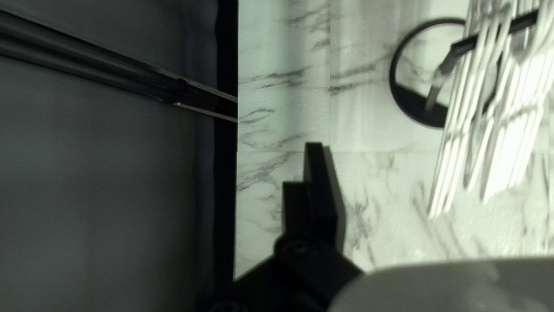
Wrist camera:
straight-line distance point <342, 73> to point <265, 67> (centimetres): 12.8
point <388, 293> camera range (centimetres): 7.8
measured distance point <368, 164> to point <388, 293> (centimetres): 65.2
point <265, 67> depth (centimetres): 76.8
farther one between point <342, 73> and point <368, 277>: point <342, 73>
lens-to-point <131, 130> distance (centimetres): 66.8
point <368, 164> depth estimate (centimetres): 71.9
